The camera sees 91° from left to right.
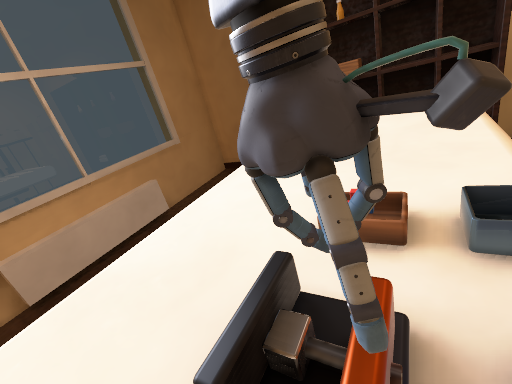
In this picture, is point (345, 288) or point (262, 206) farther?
point (262, 206)

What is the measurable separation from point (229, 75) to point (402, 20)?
1927 millimetres

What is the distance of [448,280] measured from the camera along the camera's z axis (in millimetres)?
348

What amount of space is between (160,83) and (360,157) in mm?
3241

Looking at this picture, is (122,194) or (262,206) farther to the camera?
(122,194)

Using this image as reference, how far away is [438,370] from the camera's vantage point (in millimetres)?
259

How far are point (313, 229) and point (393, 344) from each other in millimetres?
150

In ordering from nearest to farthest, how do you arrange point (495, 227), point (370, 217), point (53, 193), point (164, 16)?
point (495, 227) < point (370, 217) < point (53, 193) < point (164, 16)

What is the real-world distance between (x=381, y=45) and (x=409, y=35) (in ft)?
0.675

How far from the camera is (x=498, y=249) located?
35.8cm

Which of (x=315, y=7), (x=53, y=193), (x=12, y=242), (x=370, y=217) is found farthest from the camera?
(x=53, y=193)

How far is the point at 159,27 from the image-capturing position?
2.929m

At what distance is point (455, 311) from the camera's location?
30.8 centimetres

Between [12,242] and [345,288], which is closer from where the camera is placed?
[345,288]

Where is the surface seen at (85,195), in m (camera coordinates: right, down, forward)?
(-1.530, 0.031, 2.256)

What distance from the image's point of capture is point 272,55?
0.138 metres

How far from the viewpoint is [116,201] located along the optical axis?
233.6 cm

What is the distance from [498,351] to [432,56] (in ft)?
7.973

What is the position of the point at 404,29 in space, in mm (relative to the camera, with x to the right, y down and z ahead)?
(1195, -1308, 2024)

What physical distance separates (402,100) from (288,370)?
263 mm

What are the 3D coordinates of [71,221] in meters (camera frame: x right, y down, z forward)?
(-1.587, 0.254, 2.162)

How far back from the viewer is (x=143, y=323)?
42.0cm

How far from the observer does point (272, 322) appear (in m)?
0.281
